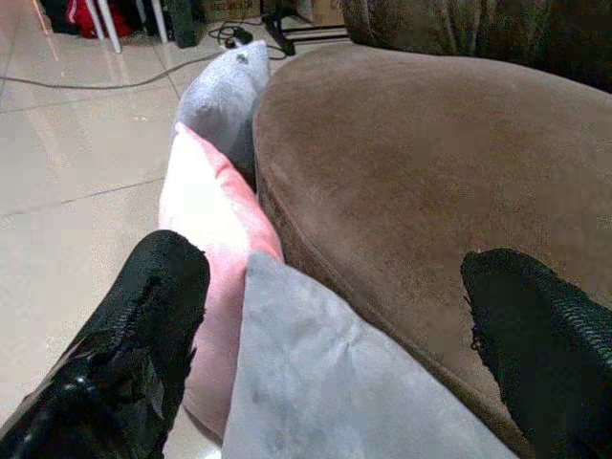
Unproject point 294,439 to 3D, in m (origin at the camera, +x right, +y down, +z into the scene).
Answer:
(-0.007, 0.124, 0.226)

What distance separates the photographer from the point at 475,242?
290mm

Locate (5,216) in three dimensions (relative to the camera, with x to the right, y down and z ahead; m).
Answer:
(-0.705, -0.023, 0.905)

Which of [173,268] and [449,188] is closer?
[173,268]

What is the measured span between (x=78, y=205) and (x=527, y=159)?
37.42 inches

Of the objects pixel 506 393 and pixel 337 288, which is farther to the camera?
pixel 337 288

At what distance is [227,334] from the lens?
0.348 meters

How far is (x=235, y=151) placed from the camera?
0.568 m

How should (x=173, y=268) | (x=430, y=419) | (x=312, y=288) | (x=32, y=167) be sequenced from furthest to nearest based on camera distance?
(x=32, y=167)
(x=312, y=288)
(x=430, y=419)
(x=173, y=268)

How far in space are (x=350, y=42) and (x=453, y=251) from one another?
1.727 feet

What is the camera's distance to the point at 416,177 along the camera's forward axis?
34.0cm

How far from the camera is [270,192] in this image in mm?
415

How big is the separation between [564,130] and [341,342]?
1.120ft

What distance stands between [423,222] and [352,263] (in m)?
0.065

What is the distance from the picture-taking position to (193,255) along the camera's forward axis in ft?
0.308

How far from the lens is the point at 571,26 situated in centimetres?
55.9

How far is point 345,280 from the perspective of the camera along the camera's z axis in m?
0.310

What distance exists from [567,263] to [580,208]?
6.4cm

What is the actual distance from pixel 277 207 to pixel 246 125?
219 mm

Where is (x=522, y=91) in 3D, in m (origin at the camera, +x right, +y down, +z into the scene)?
(0.271, -0.169, 0.484)

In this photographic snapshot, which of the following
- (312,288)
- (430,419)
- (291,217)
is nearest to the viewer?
(430,419)

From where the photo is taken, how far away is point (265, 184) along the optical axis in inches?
16.88

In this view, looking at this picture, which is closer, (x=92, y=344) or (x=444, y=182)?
(x=92, y=344)
